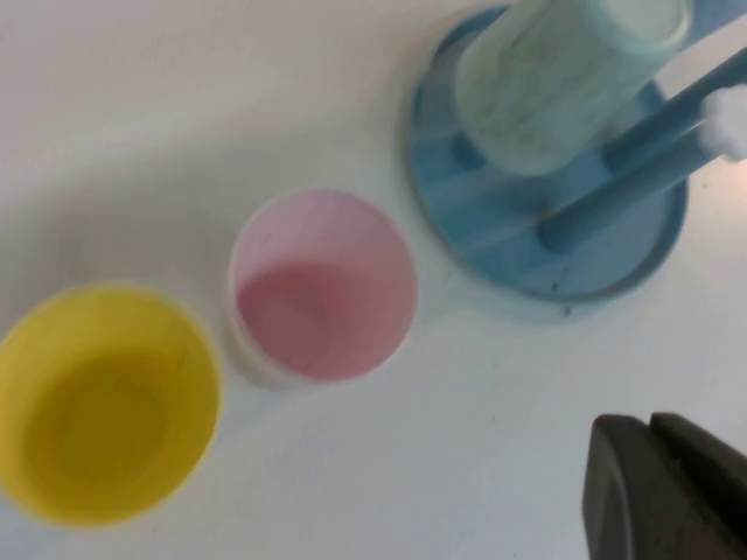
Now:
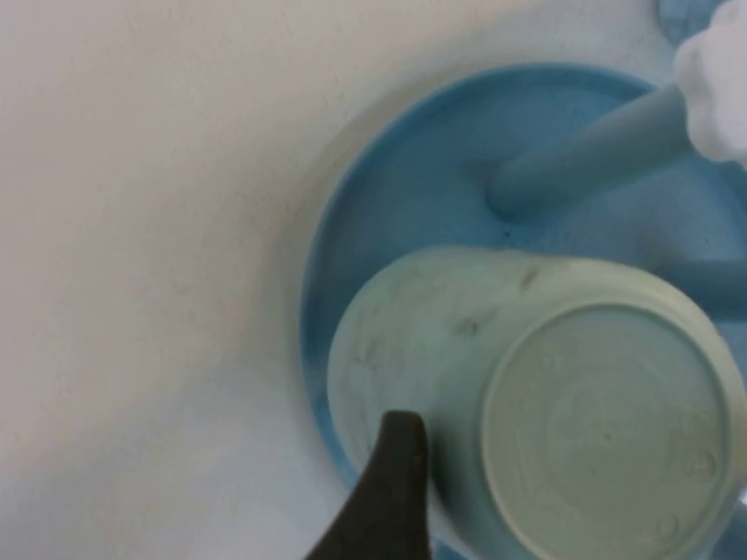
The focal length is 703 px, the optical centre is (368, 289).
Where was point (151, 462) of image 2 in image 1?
[288, 185]
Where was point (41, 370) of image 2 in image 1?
[230, 112]
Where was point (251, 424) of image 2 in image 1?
[354, 181]
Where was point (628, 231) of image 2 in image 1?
[596, 137]
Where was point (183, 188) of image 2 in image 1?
[334, 40]
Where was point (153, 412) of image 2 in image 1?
[294, 157]
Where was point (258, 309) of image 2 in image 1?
[368, 118]
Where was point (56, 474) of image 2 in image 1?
[227, 174]
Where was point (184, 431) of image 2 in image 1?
[312, 173]
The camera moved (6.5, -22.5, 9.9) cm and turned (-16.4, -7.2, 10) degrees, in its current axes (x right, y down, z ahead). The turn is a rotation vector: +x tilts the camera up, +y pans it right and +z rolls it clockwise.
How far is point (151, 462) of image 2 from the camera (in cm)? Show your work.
Same point in image 1: (288, 185)
Lens distortion: small
Without the rotation = (288, 185) rotated by (16.4, 7.2, -10) degrees = (337, -24)
Disparity in y = -24 - 462 = -486 px
Pixels from centre = -24 - 289 = -313 px
Depth = (focal length * move down - pixels from centre * move ahead) / disparity = (703 * (-22.5) - (-313) * 9.9) / (-486) = (-15817.5 - (-3098.7)) / (-486) = -12718.8 / (-486) = 26.2 cm
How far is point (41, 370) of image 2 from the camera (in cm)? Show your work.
Same point in image 1: (230, 112)
Lens distortion: small
Without the rotation = (230, 112) rotated by (16.4, 7.2, -10) degrees = (259, -95)
Disparity in y = -95 - 370 = -465 px
Pixels from centre = -95 - 289 = -384 px
Depth = (focal length * move down - pixels from centre * move ahead) / disparity = (703 * (-22.5) - (-384) * 9.9) / (-465) = (-15817.5 - (-3801.6)) / (-465) = -12015.9 / (-465) = 25.8 cm
